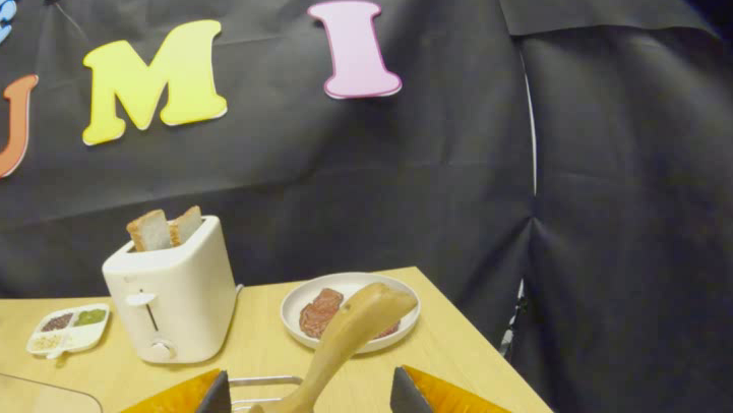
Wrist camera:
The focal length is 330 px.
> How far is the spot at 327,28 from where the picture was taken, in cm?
63.2 cm
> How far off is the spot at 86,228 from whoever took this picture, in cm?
53.3 cm
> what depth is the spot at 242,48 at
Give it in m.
0.599 m
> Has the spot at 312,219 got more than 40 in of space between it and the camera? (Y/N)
N
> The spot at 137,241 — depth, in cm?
34.6 cm
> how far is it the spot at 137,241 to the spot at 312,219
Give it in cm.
38.1 cm
